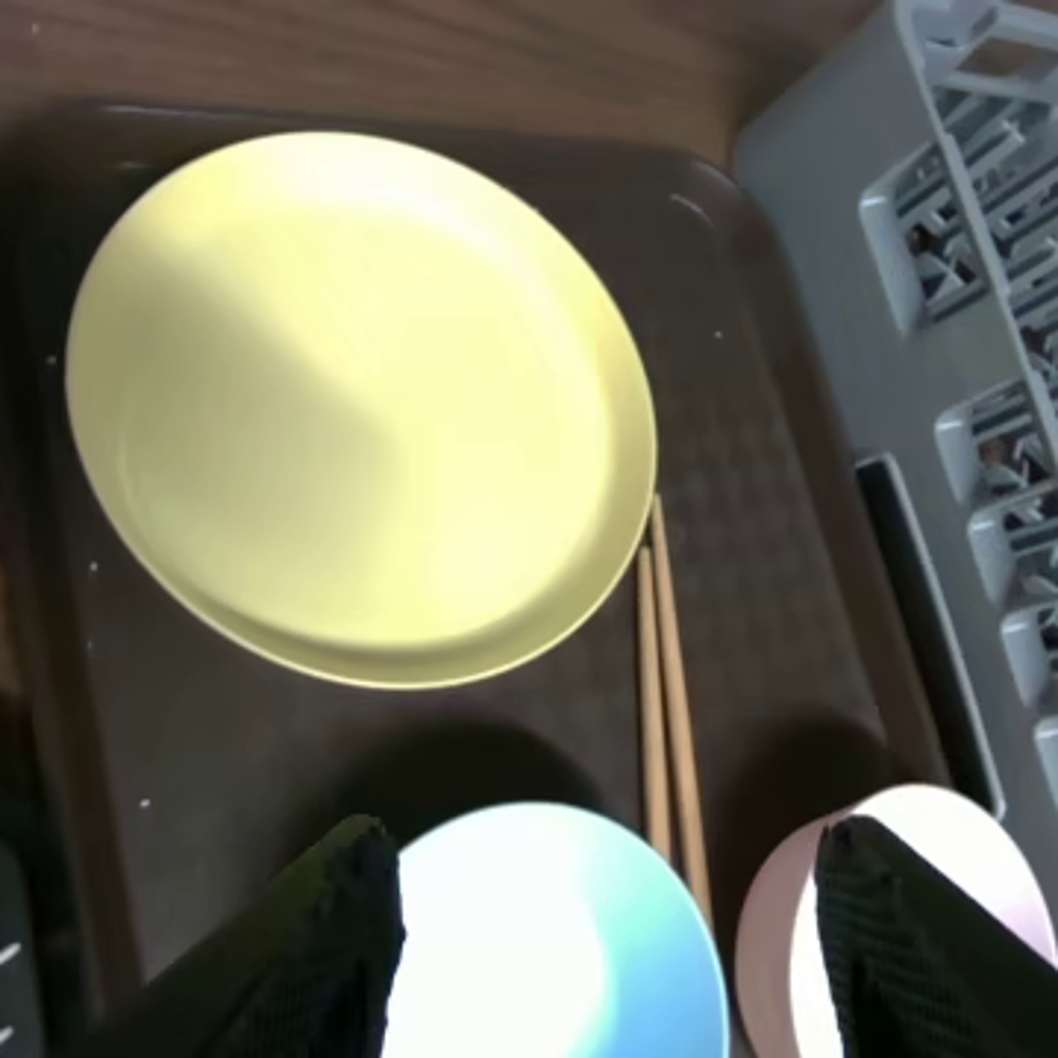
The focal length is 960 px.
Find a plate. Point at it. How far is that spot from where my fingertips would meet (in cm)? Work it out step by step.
Where the fingertips would meet: at (594, 869), depth: about 9.5 cm
Plate: at (365, 412), depth: about 31.1 cm
Forward = object depth - fingertip depth = 31.1 - 9.5 = 21.6 cm
Right of the fingertips: about -7.7 cm
Down from the fingertips: about -7.2 cm
Total distance = sqrt(forward^2 + right^2 + down^2) = sqrt(21.6^2 + (-7.7)^2 + (-7.2)^2) = 24.0 cm
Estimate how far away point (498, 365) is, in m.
0.339
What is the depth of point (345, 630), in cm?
28.9
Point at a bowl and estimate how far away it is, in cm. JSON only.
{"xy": [559, 965], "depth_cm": 29.1}
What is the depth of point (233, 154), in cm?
29.0
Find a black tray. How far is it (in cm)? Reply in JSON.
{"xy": [216, 753], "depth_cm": 26.5}
